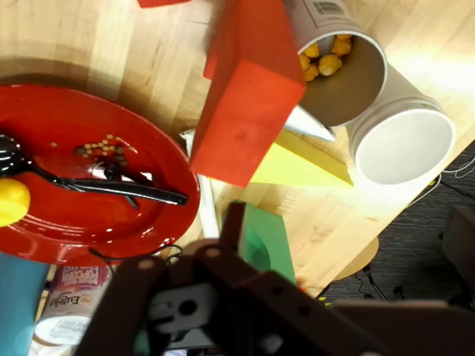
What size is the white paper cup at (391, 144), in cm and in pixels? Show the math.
Real size ≈ 8.0 cm
Edge pixels: (366, 177), (429, 97)
Apparent size = √((429 - 366)² + (177 - 97)²) = 102 px
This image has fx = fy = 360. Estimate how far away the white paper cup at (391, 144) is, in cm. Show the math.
Depth = focal length · real size / apparent size = 360 · 8.0 / 102 = 28.2 cm
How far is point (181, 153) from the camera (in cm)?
35.5
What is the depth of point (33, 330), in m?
0.418
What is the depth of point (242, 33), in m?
0.184
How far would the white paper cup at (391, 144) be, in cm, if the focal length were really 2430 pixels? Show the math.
Depth = focal length · real size / apparent size = 2430 · 8.0 / 102 = 190.6 cm
